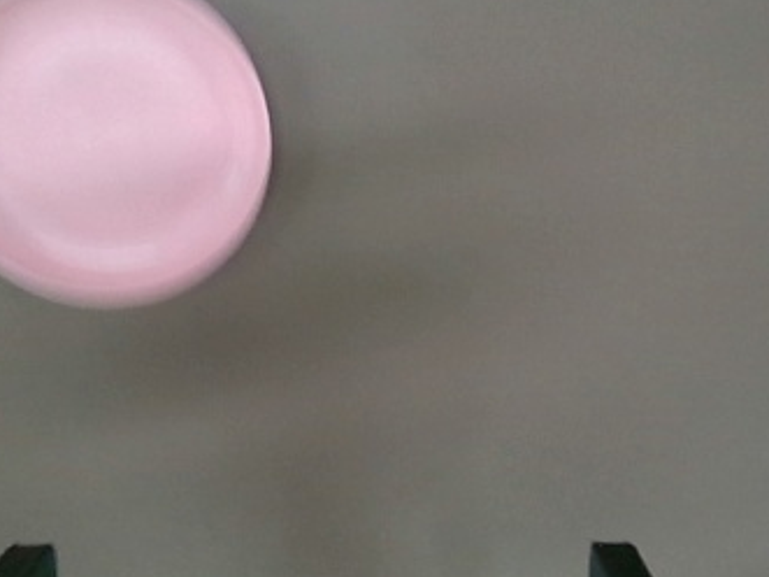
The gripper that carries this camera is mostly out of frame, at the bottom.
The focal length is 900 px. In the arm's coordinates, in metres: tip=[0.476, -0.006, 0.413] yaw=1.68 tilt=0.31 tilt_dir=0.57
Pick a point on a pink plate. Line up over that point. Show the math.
Pink plate: pixel (94, 136)
Spot straight below the gripper: (268, 80)
Error right in the picture ≈ -0.108 m
Error up in the picture ≈ -0.026 m
Picture right, in the arm's axes = (cos(yaw), sin(yaw)) = (cos(1.68), sin(1.68)) = (-0.109, 0.994)
Picture up, in the arm's axes = (-sin(yaw), cos(yaw)) = (-0.994, -0.109)
Move = error right × picture right + error up × picture up = -0.108 × (-0.109, 0.994) + (-0.026) × (-0.994, -0.109) = (0.038, -0.105) m
Target = tip + move = (0.476, -0.006) + (0.038, -0.105) = (0.514, -0.111) m
Length of the move = √(0.038² + (-0.105)²) = 0.112 m
Lined up before the move (within 0.02 m)? 0.112 ≥ 0.02, so no
